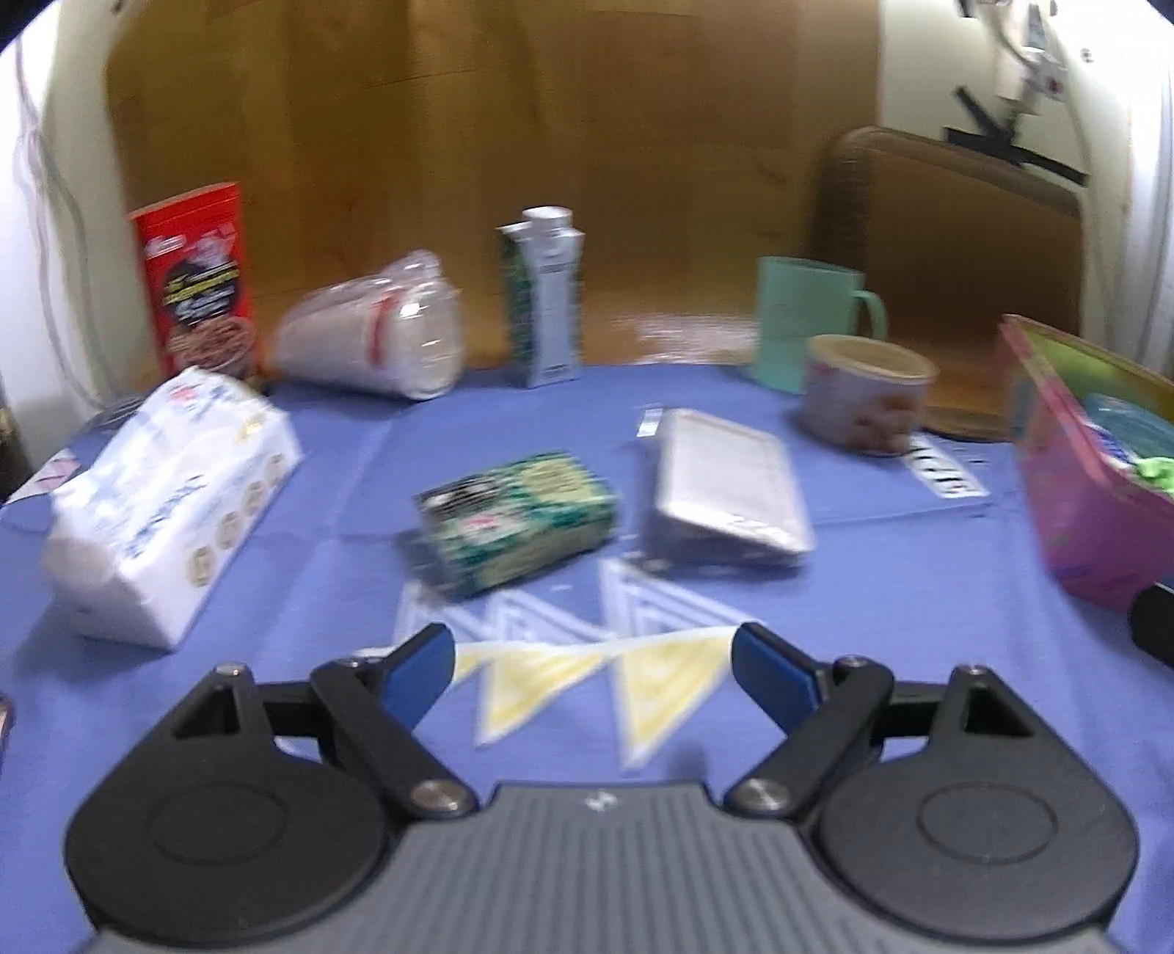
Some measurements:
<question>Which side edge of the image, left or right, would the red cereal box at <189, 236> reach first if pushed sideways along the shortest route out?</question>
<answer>left</answer>
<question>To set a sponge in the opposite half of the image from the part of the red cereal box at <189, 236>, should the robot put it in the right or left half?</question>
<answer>right</answer>
